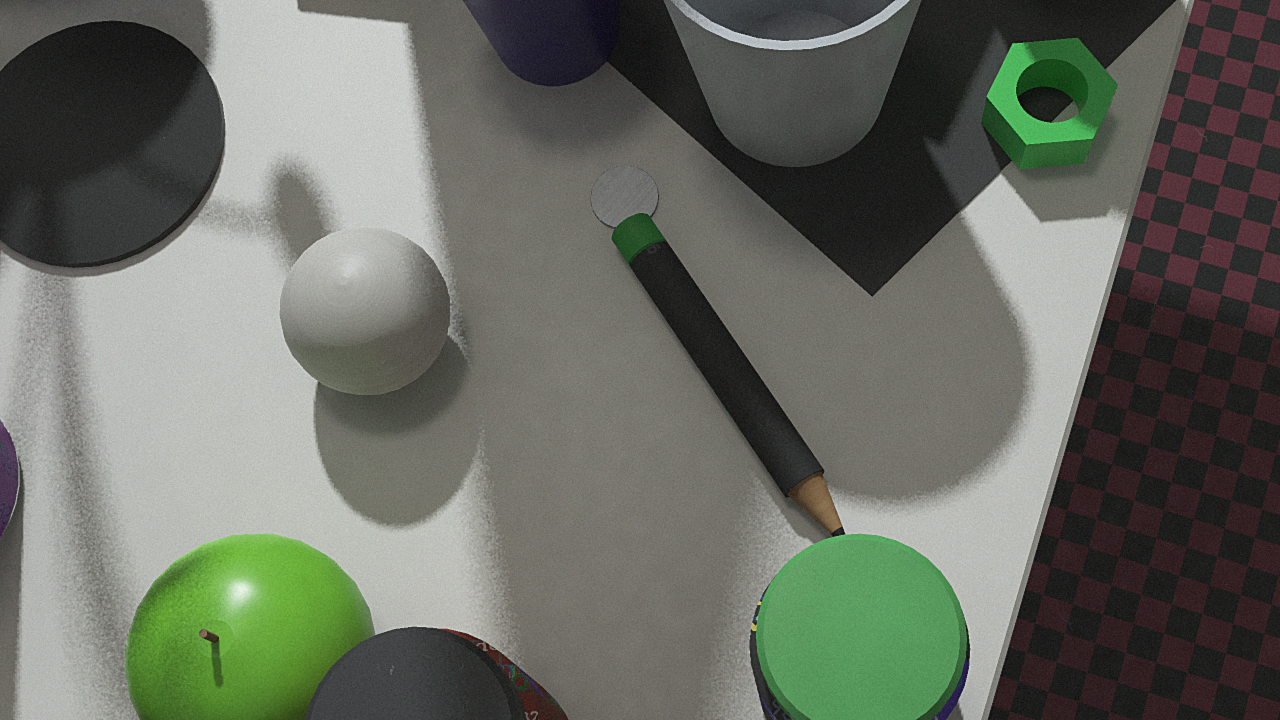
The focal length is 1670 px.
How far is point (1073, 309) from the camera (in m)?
0.568
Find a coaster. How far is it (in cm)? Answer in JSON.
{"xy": [104, 142], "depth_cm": 62.1}
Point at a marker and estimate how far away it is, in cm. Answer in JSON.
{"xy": [726, 369], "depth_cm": 55.7}
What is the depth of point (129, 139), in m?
0.620
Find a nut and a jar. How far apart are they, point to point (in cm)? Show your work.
Nut: at (1061, 74), depth ≈ 58.3 cm
Jar: at (859, 635), depth ≈ 44.6 cm
Gap across the image ≈ 19.4 cm
Depth gap = 58.3 - 44.6 = 13.7 cm
Distance = sqrt(gap across the image^2 + depth gap^2) = sqrt(19.4^2 + 13.7^2) = 23.7 cm
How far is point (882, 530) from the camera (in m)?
0.551
